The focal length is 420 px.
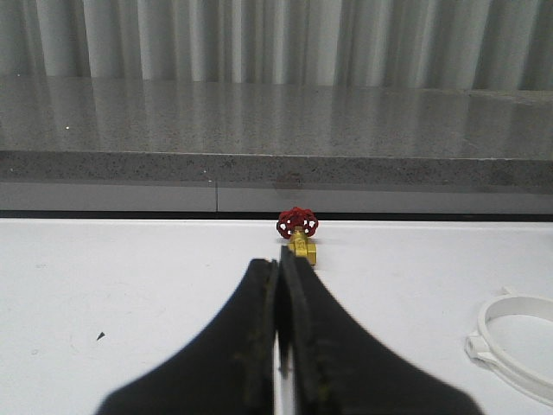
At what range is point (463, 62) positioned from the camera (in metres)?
1.05

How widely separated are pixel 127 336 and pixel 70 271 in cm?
13.8

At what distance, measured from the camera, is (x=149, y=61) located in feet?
3.40

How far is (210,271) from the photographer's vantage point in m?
0.47

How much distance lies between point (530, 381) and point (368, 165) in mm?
306

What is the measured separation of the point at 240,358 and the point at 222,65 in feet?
3.37

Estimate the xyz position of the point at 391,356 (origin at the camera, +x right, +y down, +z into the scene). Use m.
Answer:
(0.019, 0.028, 0.072)

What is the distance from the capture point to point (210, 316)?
402 mm

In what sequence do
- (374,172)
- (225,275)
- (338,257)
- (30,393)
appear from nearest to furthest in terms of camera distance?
(30,393) → (225,275) → (338,257) → (374,172)

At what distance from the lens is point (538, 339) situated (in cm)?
38.6

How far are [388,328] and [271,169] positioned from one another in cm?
26.0

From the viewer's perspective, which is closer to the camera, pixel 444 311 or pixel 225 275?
pixel 444 311

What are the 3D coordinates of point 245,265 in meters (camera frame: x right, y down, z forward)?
(-0.036, 0.089, 0.485)

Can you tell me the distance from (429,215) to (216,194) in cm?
30.7

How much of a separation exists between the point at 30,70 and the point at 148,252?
0.83 m

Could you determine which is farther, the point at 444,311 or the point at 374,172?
the point at 374,172

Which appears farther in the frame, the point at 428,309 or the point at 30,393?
the point at 428,309

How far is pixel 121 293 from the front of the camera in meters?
0.43

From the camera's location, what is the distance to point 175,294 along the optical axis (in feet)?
1.42

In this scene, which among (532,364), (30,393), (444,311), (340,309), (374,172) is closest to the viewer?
(340,309)

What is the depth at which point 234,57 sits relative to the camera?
1.01 meters

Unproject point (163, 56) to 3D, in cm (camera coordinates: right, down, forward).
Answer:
(-27.5, -31.9, 103.1)

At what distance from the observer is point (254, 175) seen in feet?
1.89
